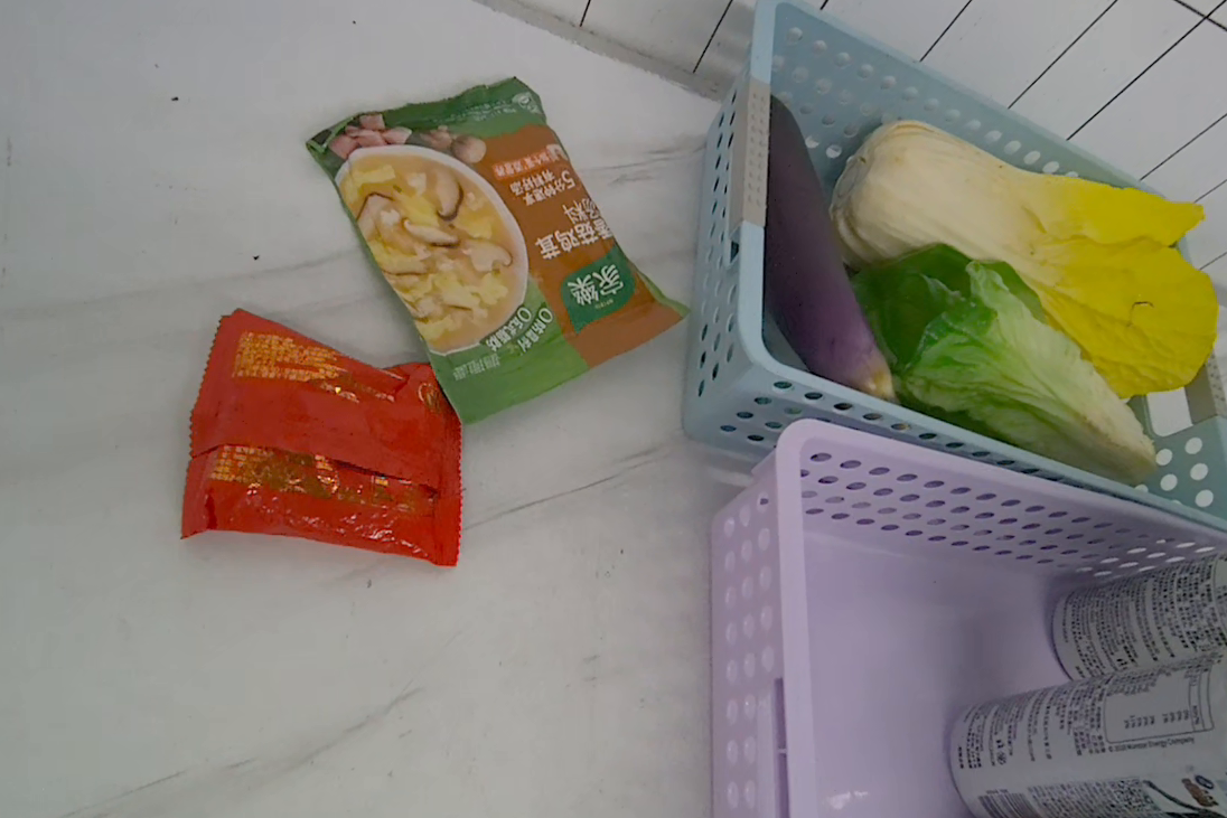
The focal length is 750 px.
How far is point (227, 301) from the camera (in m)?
0.302
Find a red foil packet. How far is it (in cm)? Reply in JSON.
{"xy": [325, 450], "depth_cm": 27.7}
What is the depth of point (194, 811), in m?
0.246
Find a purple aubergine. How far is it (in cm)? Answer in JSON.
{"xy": [809, 297], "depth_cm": 35.3}
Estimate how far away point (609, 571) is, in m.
0.329
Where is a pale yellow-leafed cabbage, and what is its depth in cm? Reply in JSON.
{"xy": [1086, 236], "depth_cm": 39.1}
